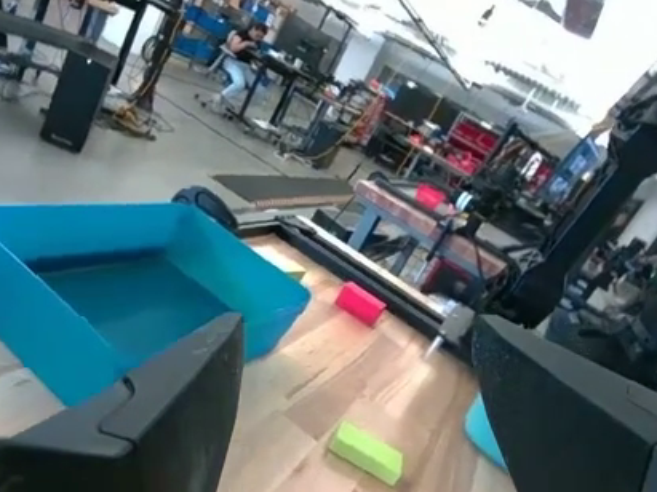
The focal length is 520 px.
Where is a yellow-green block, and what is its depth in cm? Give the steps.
Location: (365, 449)
Endpoints: (333, 433), (401, 472)
Span in pixels = √((401 - 333)² + (472 - 433)²) = 78 px
Physical span ≈ 6.4 cm
Depth = focal length · physical span / span in pixels = 520 · 6.4 / 78 = 42.7 cm
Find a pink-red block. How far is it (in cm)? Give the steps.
Location: (363, 301)
Endpoints: (338, 290), (380, 317)
Span in pixels = √((380 - 338)² + (317 - 290)²) = 50 px
Physical span ≈ 6.7 cm
Depth = focal length · physical span / span in pixels = 520 · 6.7 / 50 = 69.7 cm
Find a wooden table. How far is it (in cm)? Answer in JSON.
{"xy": [334, 365], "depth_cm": 56.0}
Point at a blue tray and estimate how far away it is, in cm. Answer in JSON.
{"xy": [111, 304], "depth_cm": 45.8}
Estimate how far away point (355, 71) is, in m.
4.779
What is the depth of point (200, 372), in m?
0.077
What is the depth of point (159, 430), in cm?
6.3
